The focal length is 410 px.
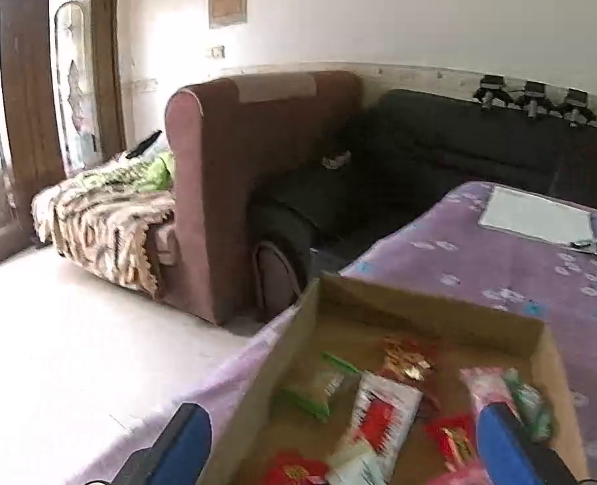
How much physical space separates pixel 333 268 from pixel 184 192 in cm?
56.6

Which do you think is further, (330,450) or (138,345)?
(138,345)

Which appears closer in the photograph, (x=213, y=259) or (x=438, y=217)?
(x=438, y=217)

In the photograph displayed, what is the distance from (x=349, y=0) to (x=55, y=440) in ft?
7.190

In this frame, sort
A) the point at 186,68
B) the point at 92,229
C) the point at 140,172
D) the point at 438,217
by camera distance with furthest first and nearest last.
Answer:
the point at 186,68 > the point at 140,172 > the point at 92,229 > the point at 438,217

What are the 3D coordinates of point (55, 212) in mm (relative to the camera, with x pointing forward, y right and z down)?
(1999, -1359, -208)

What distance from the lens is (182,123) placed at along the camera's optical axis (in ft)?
4.069

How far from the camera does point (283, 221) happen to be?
1.381 metres

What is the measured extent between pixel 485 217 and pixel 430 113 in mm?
1122

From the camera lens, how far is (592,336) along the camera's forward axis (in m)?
0.319

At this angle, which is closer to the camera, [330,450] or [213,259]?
[330,450]

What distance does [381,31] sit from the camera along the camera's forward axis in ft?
5.706

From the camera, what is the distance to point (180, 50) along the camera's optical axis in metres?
2.508

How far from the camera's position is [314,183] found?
1.478 meters

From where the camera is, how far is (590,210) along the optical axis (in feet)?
2.003

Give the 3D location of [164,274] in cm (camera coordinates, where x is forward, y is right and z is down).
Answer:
(161.0, -55.0, 11.8)

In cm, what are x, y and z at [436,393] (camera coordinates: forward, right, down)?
(25.5, 9.4, 10.2)

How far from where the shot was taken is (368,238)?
136.3cm

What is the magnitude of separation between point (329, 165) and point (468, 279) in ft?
4.070

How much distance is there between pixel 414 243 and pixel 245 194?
1.025m

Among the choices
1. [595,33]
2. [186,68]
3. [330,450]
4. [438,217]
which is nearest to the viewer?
[330,450]

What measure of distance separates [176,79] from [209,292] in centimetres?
183.7

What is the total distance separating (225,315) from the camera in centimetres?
155.9
